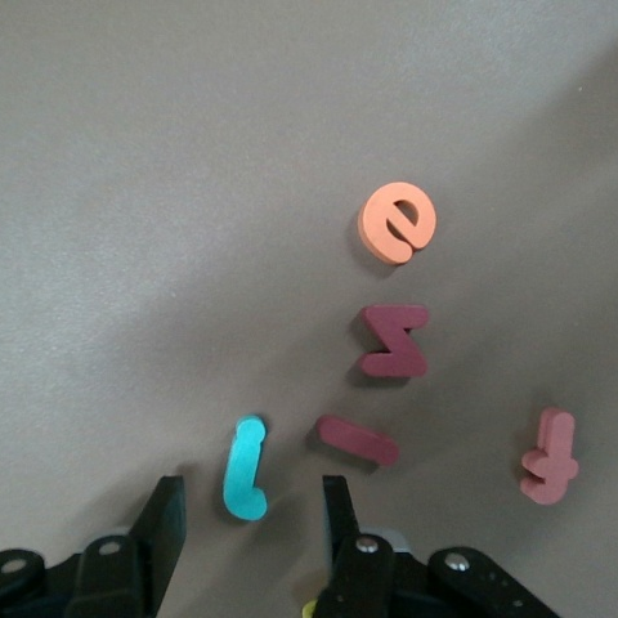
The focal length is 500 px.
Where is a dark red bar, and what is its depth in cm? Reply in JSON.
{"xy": [357, 439], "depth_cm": 16.7}
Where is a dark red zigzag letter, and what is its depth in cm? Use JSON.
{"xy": [393, 341], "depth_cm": 16.8}
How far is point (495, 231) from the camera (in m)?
0.179
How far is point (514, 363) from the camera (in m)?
0.181
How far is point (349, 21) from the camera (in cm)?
17.2
